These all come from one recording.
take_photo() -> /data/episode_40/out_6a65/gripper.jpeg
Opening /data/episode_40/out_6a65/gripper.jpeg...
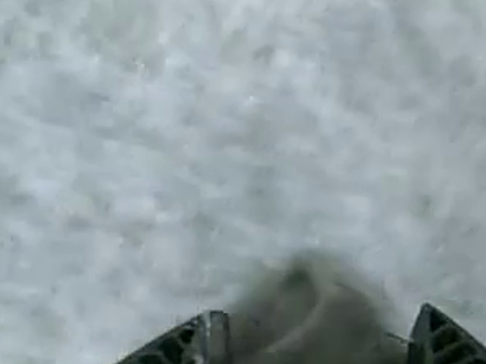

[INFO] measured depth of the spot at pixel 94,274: 12.1 cm
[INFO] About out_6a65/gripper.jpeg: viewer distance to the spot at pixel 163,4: 12.7 cm
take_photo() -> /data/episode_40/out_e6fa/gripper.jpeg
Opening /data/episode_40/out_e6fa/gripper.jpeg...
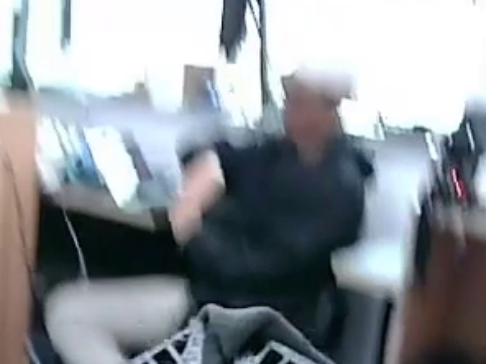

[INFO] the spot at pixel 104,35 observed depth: 287.0 cm
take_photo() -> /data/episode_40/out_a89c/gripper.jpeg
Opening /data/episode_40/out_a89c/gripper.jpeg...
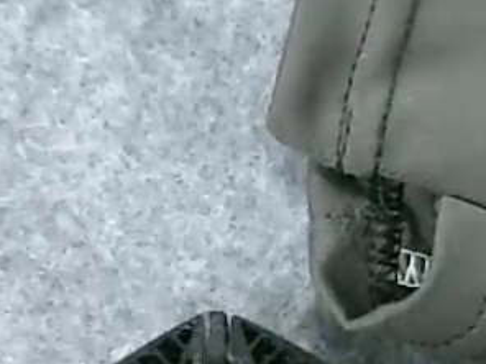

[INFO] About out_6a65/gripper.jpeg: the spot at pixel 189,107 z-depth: 12.6 cm
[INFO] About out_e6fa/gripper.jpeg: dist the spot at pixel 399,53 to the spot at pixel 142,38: 99.8 cm
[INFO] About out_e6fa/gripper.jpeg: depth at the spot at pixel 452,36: 213.6 cm
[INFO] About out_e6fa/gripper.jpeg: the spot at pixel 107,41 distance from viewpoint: 285.8 cm
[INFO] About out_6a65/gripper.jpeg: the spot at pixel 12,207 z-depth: 12.1 cm
